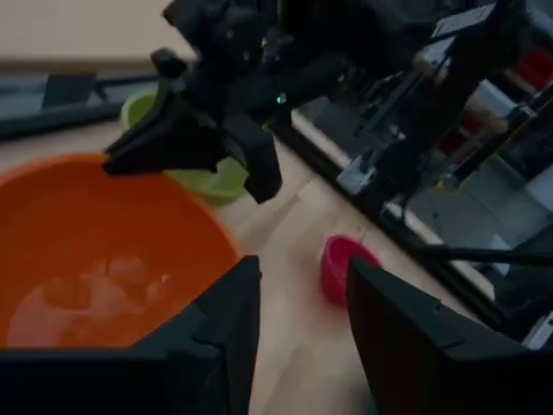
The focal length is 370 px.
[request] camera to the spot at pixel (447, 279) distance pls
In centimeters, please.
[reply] Its depth is about 73.5 cm.
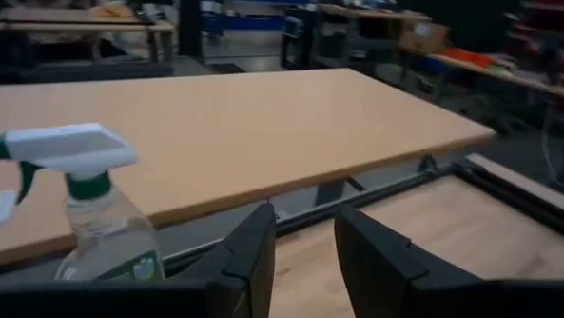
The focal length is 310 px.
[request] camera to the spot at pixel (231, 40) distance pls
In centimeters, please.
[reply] Its depth is about 377.7 cm.
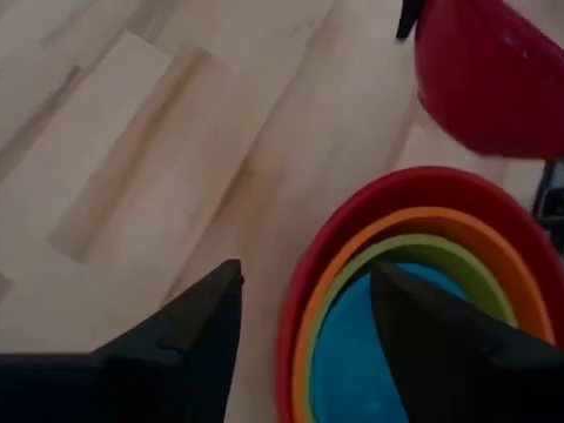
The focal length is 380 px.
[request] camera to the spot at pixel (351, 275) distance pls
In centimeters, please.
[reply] Its depth is about 25.3 cm.
